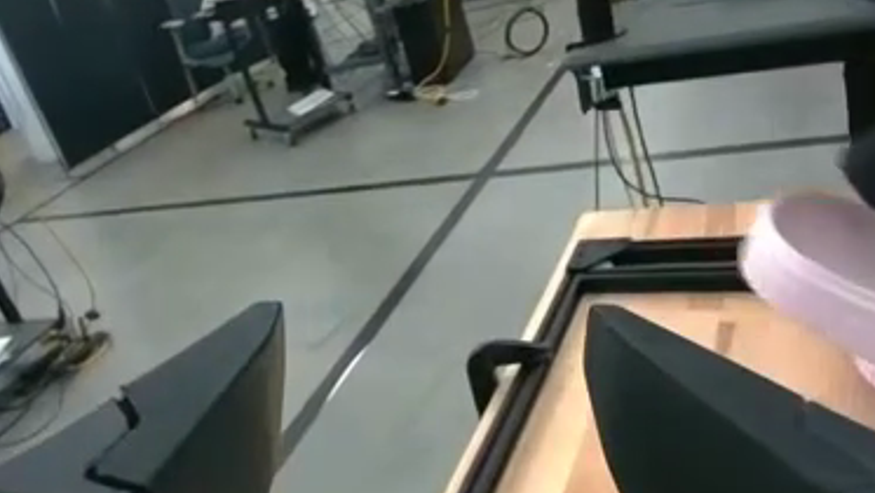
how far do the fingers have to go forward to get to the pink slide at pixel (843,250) 6.8in
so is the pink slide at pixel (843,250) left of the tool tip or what No
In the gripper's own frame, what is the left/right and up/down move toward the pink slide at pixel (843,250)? Right 6.8in, then down 2.4in
